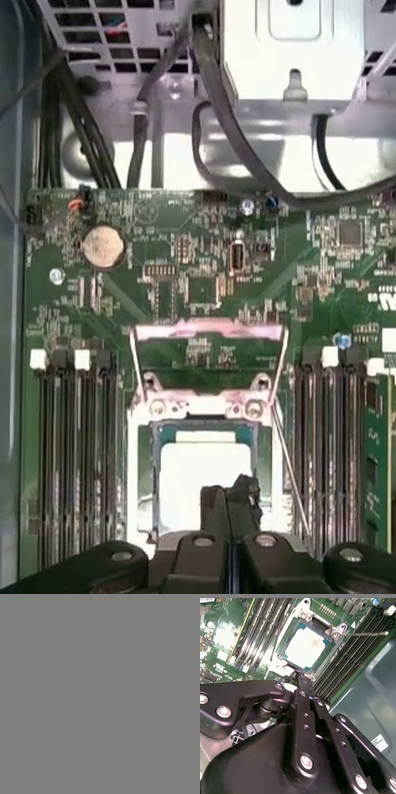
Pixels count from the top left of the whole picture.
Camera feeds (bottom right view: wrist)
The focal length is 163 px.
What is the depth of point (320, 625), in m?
0.20
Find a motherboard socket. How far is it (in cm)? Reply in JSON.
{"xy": [281, 659], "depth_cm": 22.7}
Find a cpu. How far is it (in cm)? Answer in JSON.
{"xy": [308, 647], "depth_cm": 21.4}
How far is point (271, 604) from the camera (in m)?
0.19
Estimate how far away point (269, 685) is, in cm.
11.3
